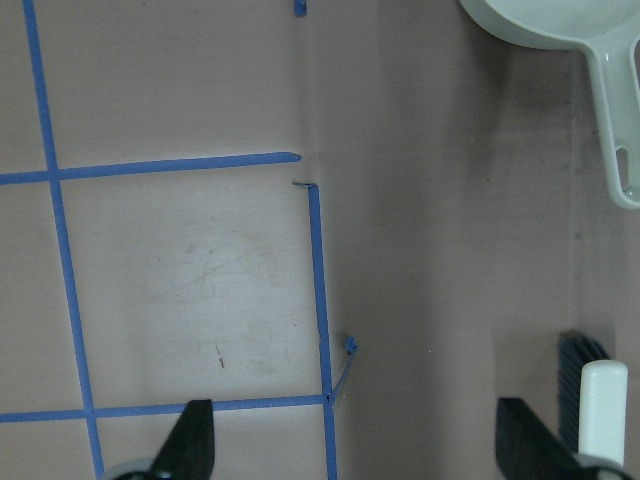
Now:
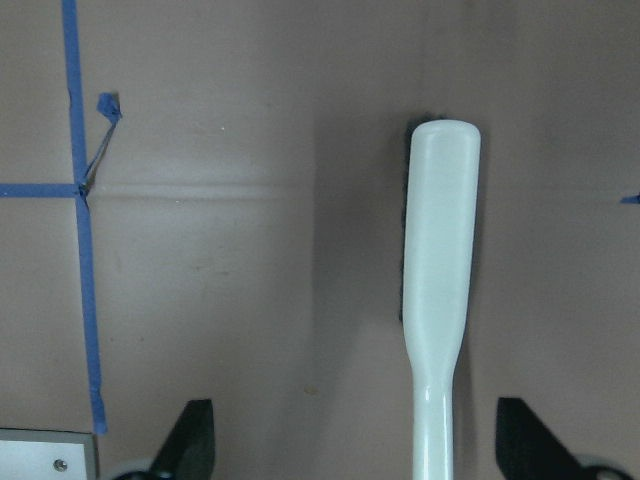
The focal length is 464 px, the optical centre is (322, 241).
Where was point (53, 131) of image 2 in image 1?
[307, 361]
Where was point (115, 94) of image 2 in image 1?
[354, 335]
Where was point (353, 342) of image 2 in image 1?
out of view
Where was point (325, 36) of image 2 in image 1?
[499, 288]
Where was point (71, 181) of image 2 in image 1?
[321, 393]
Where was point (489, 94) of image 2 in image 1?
[611, 317]
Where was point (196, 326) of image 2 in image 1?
out of view
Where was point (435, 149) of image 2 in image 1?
[599, 383]
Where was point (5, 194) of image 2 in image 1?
[271, 405]
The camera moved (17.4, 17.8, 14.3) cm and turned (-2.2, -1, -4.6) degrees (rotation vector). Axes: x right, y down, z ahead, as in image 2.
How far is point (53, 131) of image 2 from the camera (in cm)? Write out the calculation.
In image 1: (307, 361)
Lens distortion: small
Corrected for the turn = (307, 361) rotated by (2.2, 1, 4.6) degrees = (306, 341)
Shift in x = 306 − 53 = 253 px
Pixels from centre = 306 − 322 = -16 px
Depth = (focal length × move right − pixels from centre × move ahead) ÷ shift = (464 × 17.4 − (-16) × 14.3) ÷ 253 = (8073.6 − (-228.8)) ÷ 253 = 8302.4 ÷ 253 = 32.8 cm
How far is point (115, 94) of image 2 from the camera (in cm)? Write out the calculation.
In image 1: (354, 335)
Lens distortion: small
Corrected for the turn = (354, 335) rotated by (2.2, 1, 4.6) degrees = (355, 319)
Shift in x = 355 − 115 = 240 px
Pixels from centre = 355 − 322 = 33 px
Depth = (focal length × move right − pixels from centre × move ahead) ÷ shift = (464 × 17.4 − 33 × 14.3) ÷ 240 = (8073.6 − 471.9) ÷ 240 = 7601.7 ÷ 240 = 31.7 cm
